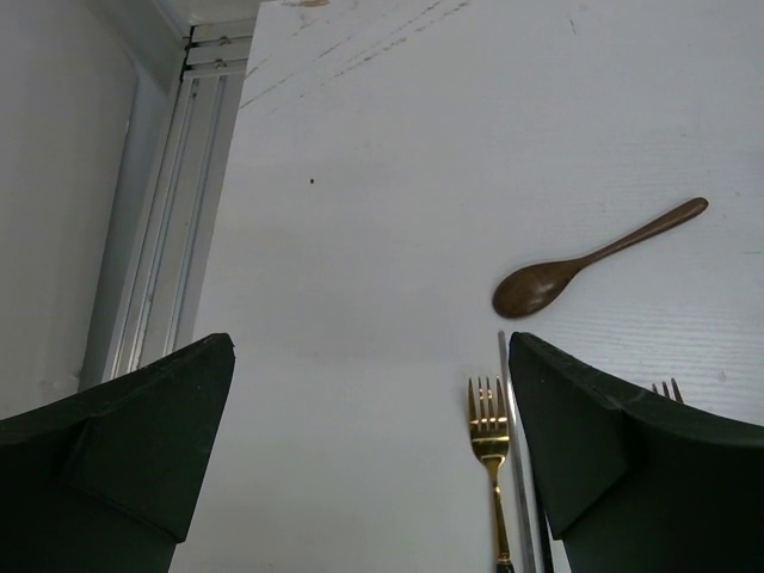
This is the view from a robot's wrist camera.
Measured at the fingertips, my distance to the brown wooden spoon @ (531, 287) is 0.20 meters.
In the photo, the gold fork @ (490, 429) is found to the right of the gripper.
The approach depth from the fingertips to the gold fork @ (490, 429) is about 0.04 meters.
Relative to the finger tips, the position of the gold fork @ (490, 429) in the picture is lower.
